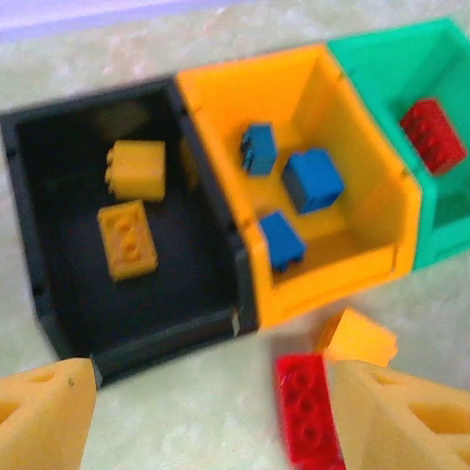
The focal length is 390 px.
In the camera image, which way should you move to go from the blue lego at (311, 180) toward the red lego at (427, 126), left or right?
Right

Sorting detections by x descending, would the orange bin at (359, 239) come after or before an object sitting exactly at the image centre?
Before

